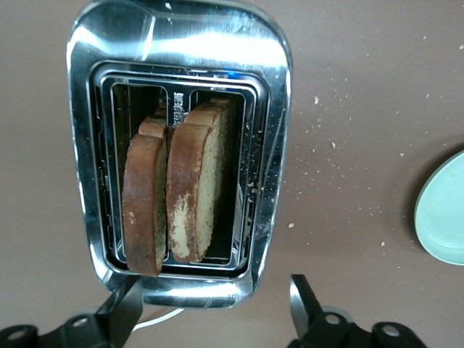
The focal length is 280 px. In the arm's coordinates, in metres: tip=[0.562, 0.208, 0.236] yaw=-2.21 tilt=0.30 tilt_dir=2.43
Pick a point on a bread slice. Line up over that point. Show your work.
Bread slice: at (143, 188)
Going straight down, the gripper lands at: (223, 215)
Error right in the picture ≈ -0.042 m
Error up in the picture ≈ 0.053 m
Picture right, in the arm's axes = (cos(yaw), sin(yaw)) = (cos(-2.21), sin(-2.21)) = (-0.597, -0.803)
Picture up, in the arm's axes = (-sin(yaw), cos(yaw)) = (0.803, -0.597)
Move = error right · picture right + error up · picture up = -0.042 · (-0.597, -0.803) + 0.053 · (0.803, -0.597) = (0.068, 0.002) m
Goal = tip + move = (0.562, 0.208) + (0.068, 0.002) = (0.630, 0.210) m
Length of the move = √(0.068² + 0.002²) = 0.068 m
Lined up already (within 0.02 m)? 0.068 ≥ 0.02, so no
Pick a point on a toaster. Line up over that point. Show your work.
Toaster: at (141, 56)
Going straight down, the gripper lands at: (223, 215)
Error right in the picture ≈ -0.047 m
Error up in the picture ≈ 0.125 m
Picture right, in the arm's axes = (cos(yaw), sin(yaw)) = (cos(-2.21), sin(-2.21)) = (-0.597, -0.803)
Picture up, in the arm's axes = (-sin(yaw), cos(yaw)) = (0.803, -0.597)
Move = error right · picture right + error up · picture up = -0.047 · (-0.597, -0.803) + 0.125 · (0.803, -0.597) = (0.128, -0.037) m
Goal = tip + move = (0.562, 0.208) + (0.128, -0.037) = (0.690, 0.171) m
Length of the move = √(0.128² + (-0.037)²) = 0.133 m
Lined up already (within 0.02 m)? 0.133 ≥ 0.02, so no
